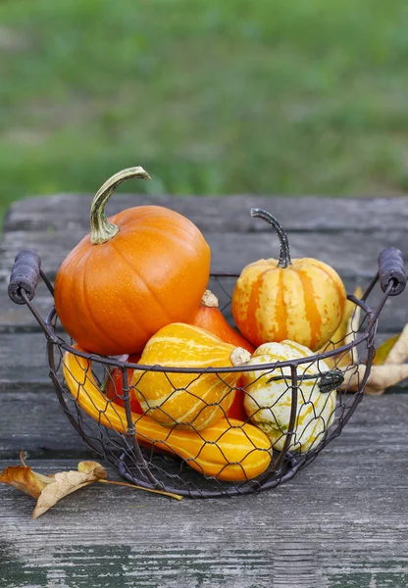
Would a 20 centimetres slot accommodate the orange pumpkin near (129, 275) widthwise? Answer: Yes.
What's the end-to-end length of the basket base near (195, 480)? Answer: I'd say 14.2 centimetres.
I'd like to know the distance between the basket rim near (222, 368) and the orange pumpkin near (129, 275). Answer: That's roughly 12.9 centimetres.
